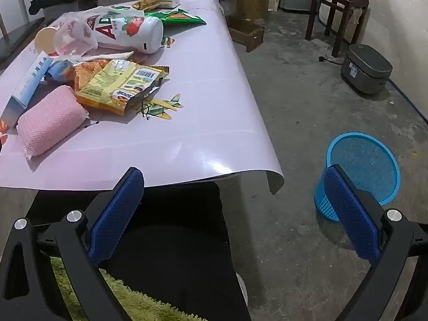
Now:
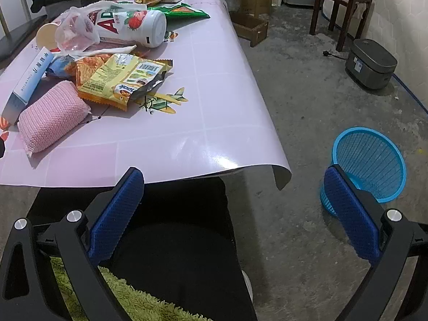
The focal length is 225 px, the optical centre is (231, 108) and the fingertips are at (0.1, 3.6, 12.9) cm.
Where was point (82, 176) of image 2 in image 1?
[80, 179]
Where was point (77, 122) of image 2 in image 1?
[75, 127]
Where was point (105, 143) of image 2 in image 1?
[102, 147]
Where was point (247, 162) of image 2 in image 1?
[242, 167]
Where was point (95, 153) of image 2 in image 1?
[93, 157]
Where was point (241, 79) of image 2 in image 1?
[235, 85]
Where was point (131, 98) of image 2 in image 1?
[128, 104]
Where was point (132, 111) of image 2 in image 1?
[129, 116]
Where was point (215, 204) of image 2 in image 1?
[209, 207]
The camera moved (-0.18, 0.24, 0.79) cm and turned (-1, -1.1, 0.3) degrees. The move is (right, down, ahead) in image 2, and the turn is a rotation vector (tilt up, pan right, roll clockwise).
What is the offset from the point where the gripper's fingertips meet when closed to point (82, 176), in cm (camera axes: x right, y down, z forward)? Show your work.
Same point in image 1: (80, 179)
Lens distortion: too large to triangulate
Estimated depth ≈ 18.5 cm
Right of the camera ≈ -15.3 cm
Down from the camera ≈ 7.0 cm
From the fingertips = (right, down, depth) - fingertips = (-15.3, 7.0, 18.5) - (0.1, 3.6, 12.9) = (-15.4, 3.4, 5.6) cm
Between the fingers? no
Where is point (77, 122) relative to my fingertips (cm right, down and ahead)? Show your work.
Same point in image 1: (75, 127)
Lens distortion: too large to triangulate
Estimated depth ≈ 22.6 cm
Right of the camera ≈ -18.9 cm
Down from the camera ≈ 1.7 cm
From the fingertips = (right, down, depth) - fingertips = (-18.9, 1.7, 22.6) - (0.1, 3.6, 12.9) = (-19.0, -1.9, 9.7) cm
Between the fingers? no
